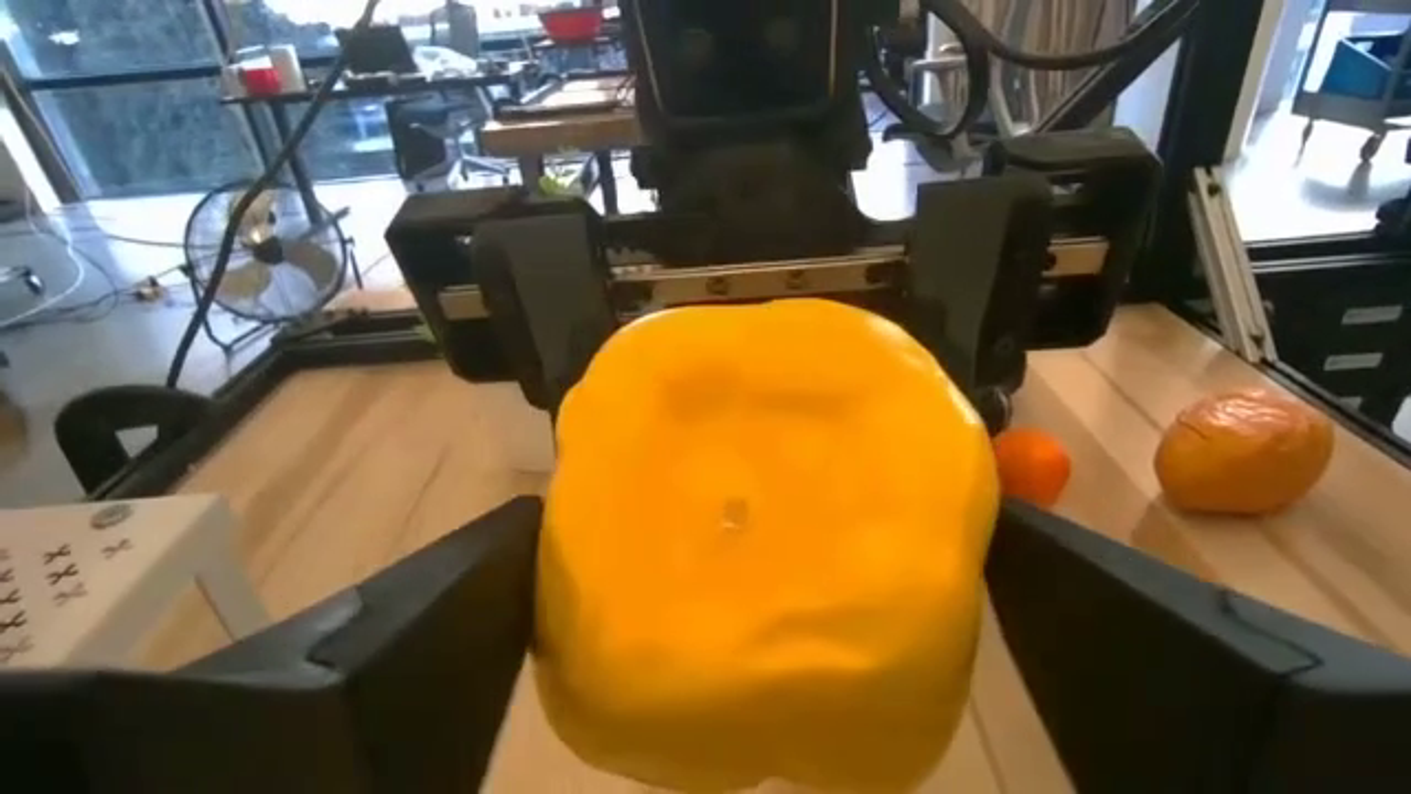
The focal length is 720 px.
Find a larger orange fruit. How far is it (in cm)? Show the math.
Pixel: (1246, 442)
Endpoints: (1244, 391), (1244, 512)
Apparent span = 512 − 391 = 121 px
Actual span ≈ 6.0 cm
Depth = focal length × actual span / apparent span = 720 × 6.0 / 121 = 35.7 cm
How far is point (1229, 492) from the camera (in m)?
0.34
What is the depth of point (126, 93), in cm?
370.9
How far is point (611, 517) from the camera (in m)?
0.09
